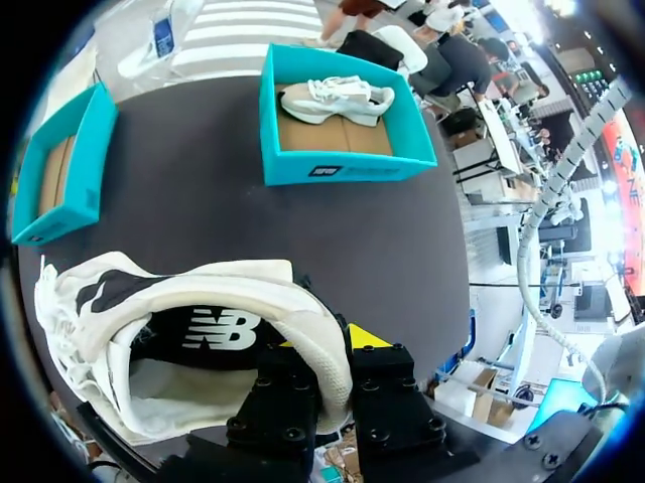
How far apart are the point at (431, 137) and the point at (294, 377) in real space, point to point? Answer: 83.8 centimetres
What's the range from the camera to the point at (480, 123)? Answer: 170.3 centimetres
Estimate depth: the point at (433, 206). Answer: 62.1 centimetres
Depth-wise, the point at (404, 261) or the point at (431, 137): which comes first? Answer: The point at (404, 261)
what is distance of the point at (497, 159) to the camera Answer: 119.4 centimetres
I'm wondering how far the point at (480, 123) is from the point at (293, 318). Answer: 274.2 centimetres
How far away does the point at (293, 318) sit from the point where this was shot? Answer: 7.7 centimetres
If I'm looking through this camera, how far away is the point at (294, 377)? Answer: 7.2 centimetres
